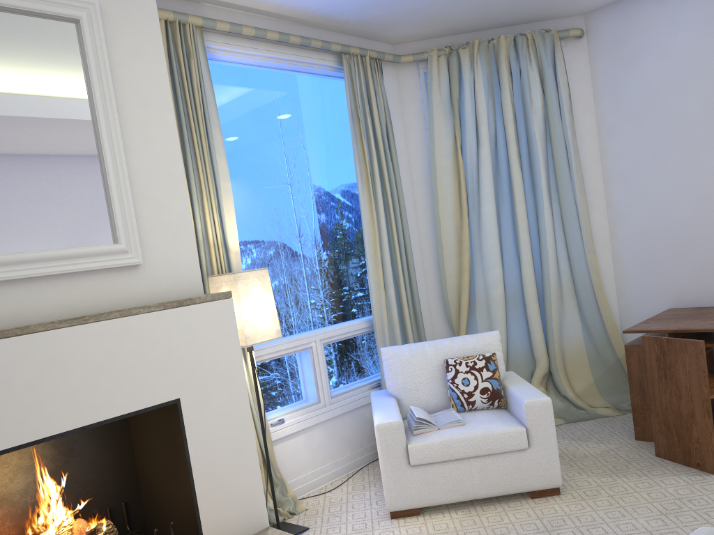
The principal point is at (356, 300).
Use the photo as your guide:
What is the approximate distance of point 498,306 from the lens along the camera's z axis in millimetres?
3932

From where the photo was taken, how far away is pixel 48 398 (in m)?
1.93

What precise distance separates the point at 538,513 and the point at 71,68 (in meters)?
2.50

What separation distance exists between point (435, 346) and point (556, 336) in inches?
44.3

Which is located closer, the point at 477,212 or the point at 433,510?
the point at 433,510

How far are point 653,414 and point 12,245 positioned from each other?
2.86m

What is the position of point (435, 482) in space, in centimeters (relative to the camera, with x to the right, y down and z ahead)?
(35, 81, 276)

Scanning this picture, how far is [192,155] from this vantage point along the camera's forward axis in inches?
111

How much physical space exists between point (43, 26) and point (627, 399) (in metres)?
3.66

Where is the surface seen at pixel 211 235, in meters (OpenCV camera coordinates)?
(-0.67, -0.30, 2.84)

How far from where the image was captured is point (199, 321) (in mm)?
2313

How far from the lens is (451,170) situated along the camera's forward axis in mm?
3924

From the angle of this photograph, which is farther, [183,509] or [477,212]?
[477,212]

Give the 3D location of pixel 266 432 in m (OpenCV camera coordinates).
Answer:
(-0.44, 0.65, 3.02)

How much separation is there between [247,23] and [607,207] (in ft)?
8.12

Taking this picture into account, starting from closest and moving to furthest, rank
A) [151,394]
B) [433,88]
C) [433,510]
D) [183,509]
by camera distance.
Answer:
[151,394] → [183,509] → [433,510] → [433,88]

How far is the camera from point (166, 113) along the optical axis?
2377mm

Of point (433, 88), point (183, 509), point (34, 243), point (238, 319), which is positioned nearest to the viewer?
point (34, 243)

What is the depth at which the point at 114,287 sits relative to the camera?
220 centimetres

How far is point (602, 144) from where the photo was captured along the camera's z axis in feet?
13.0

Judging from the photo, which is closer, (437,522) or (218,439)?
(218,439)

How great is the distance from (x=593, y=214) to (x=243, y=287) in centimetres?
250

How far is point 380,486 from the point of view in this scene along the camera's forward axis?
3.20m
